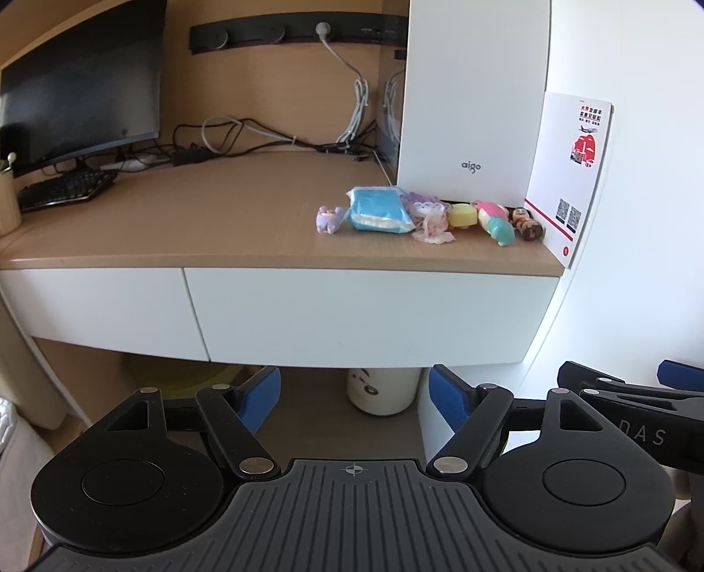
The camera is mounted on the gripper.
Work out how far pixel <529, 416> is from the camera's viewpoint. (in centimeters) It's about 8.3cm away.
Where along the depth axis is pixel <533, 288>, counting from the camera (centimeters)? 35.7cm or so.
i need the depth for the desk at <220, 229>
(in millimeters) That's 364mm.
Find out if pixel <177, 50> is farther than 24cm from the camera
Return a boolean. true
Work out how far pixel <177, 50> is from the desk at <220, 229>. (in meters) Somewhere around 0.610m.
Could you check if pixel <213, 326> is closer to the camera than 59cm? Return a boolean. true
